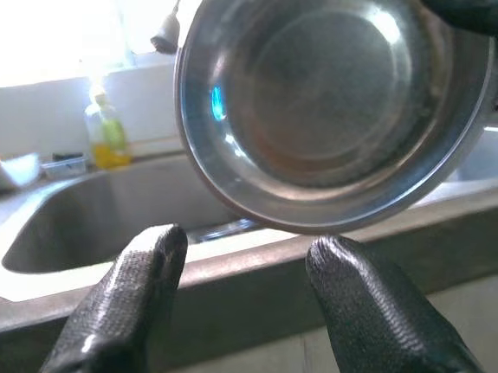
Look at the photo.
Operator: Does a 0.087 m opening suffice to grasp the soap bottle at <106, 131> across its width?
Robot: yes
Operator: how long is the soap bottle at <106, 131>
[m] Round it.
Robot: 0.16
